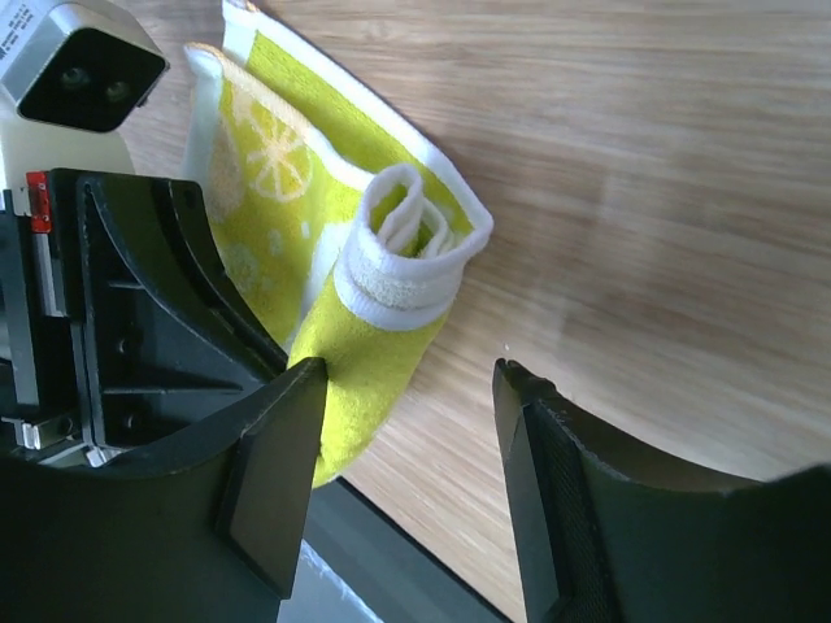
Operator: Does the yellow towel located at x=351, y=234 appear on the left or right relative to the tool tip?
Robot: left
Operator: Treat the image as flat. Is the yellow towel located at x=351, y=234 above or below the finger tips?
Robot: above
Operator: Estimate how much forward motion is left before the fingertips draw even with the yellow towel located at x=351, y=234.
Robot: 0.023 meters
